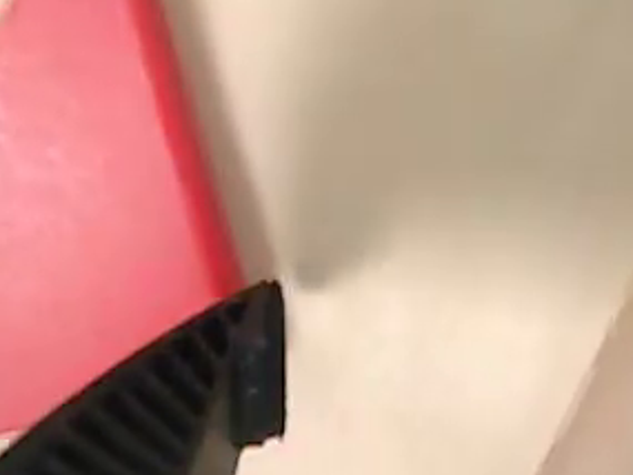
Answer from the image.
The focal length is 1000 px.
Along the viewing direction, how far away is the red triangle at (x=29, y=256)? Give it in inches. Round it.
5
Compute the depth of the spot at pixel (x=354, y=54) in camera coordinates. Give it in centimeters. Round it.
12
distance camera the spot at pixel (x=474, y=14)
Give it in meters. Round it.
0.11
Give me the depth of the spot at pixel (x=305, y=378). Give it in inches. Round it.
5
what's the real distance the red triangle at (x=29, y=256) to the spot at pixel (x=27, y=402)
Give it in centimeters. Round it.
2
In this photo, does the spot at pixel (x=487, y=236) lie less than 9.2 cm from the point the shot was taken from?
nope
